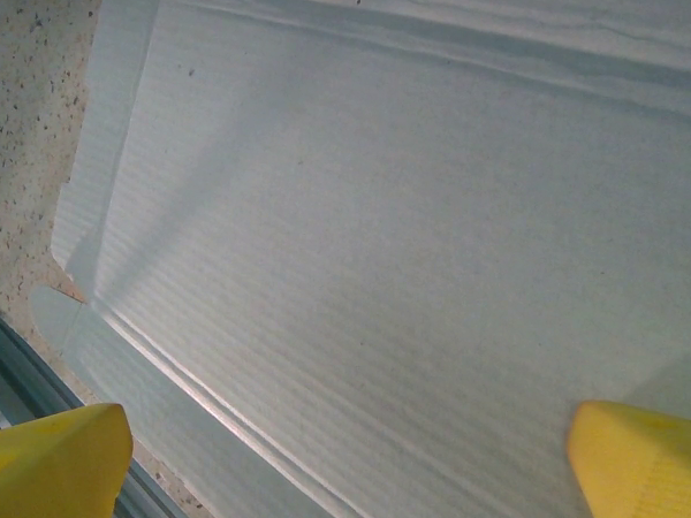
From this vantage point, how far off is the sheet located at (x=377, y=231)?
approx. 11.8 cm

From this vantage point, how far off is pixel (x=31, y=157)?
approx. 20.9 cm

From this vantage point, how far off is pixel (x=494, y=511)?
approx. 10.4 cm

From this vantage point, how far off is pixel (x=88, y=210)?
approx. 18.6 cm

